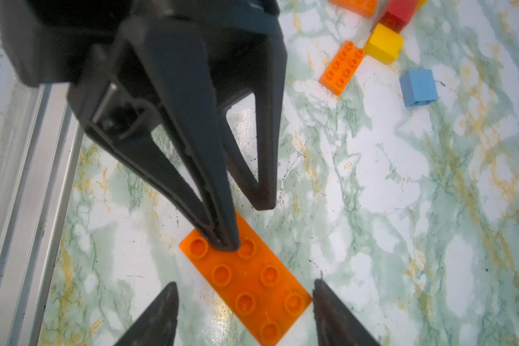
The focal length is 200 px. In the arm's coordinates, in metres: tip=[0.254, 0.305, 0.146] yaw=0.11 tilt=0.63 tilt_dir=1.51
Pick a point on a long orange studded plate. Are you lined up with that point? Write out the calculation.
Long orange studded plate: pixel (268, 276)
Where the gripper would land, going straight down: (250, 294)
Offset right in the image ≈ 0.008 m
Offset up in the image ≈ 0.008 m
Image right, in the arm's axes = (cos(yaw), sin(yaw)) = (cos(0.11), sin(0.11)) = (0.994, 0.110)
Image up, in the arm's axes = (-sin(yaw), cos(yaw)) = (-0.110, 0.994)
Move = offset right * image right + offset up * image up = 0.008 * (0.994, 0.110) + 0.008 * (-0.110, 0.994) = (0.007, 0.009) m
Goal = tip + move = (0.254, 0.305) + (0.007, 0.009) = (0.261, 0.314) m
Distance to move = sqrt(0.007^2 + 0.009^2) = 0.011 m
Lined up (within 0.02 m)? 0.011 < 0.02, so yes
